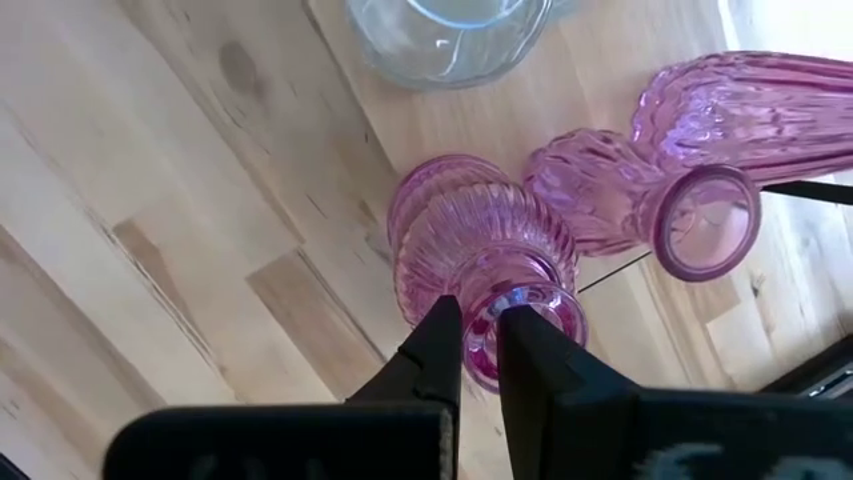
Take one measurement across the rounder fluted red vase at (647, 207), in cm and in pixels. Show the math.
Real size ≈ 9.8 cm
Edge pixels: (527, 172), (755, 239)
Size in pixels = √((755 - 527)² + (239 - 172)²) = 238 px
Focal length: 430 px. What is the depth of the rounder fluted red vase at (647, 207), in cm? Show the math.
Depth = focal length × real size / size in pixels = 430 × 9.8 / 238 = 17.7 cm
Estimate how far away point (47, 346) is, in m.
0.253
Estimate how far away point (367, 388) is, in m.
0.062
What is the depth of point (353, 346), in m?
0.288
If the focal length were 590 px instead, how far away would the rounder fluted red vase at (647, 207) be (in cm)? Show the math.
Depth = focal length × real size / size in pixels = 590 × 9.8 / 238 = 24.3 cm
